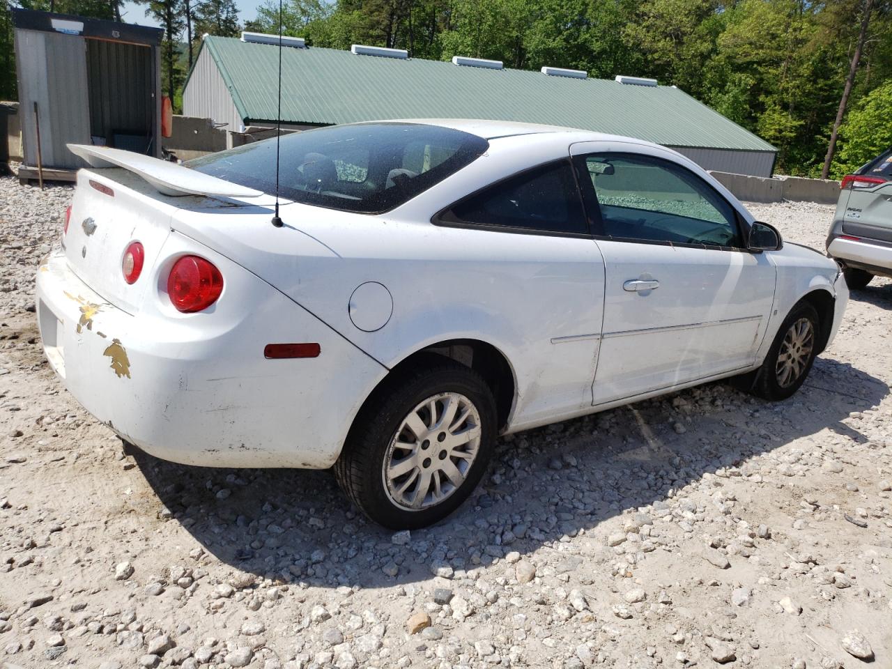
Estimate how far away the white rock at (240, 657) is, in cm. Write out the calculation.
Opposite edges: (226, 663), (251, 648)
Physical size ≈ 9.2 cm
Size in the image = √((251 - 226)² + (663 - 648)²) = 29 px
Focal length ≈ 710 px
Depth = focal length × physical size / size in the image = 710 × 9.2 / 29 = 225.2 cm
